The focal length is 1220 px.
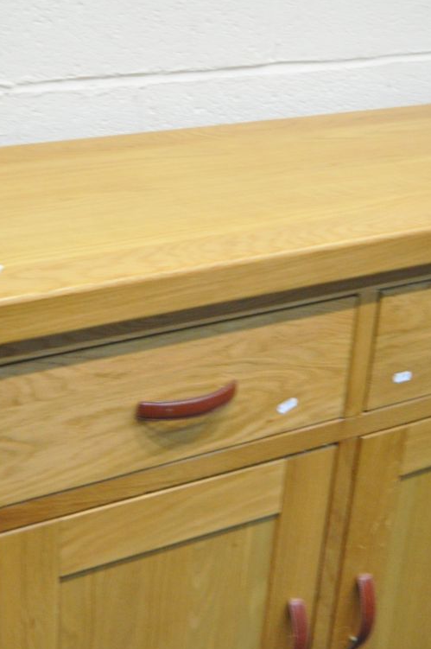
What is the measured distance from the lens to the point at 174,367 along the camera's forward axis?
1.16m

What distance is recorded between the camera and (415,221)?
4.18 feet

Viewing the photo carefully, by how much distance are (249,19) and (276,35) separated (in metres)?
0.05

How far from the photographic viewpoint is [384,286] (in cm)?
128

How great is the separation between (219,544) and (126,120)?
21.6 inches

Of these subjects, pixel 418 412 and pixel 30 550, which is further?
pixel 418 412

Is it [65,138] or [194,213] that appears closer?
[194,213]

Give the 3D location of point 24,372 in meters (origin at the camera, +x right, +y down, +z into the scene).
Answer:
(-0.17, 0.04, 1.07)

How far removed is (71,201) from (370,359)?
1.18 ft

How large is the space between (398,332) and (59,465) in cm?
41

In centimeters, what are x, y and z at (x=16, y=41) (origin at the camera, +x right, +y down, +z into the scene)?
(-22, -32, 141)

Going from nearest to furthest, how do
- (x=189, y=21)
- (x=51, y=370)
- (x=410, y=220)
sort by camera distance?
1. (x=51, y=370)
2. (x=410, y=220)
3. (x=189, y=21)

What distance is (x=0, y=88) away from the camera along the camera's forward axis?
142cm

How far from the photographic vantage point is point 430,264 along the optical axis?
1.30m

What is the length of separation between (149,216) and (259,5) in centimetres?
47

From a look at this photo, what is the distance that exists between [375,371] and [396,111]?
51cm

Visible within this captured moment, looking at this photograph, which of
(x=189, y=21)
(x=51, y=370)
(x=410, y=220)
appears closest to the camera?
(x=51, y=370)

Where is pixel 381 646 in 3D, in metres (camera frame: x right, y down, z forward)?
(0.21, 0.41, 1.53)

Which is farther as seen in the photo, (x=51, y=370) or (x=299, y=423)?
(x=299, y=423)

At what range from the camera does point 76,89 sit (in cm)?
147

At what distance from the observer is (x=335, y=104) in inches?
66.6

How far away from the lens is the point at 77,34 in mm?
1447

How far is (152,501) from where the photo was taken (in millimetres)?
1212
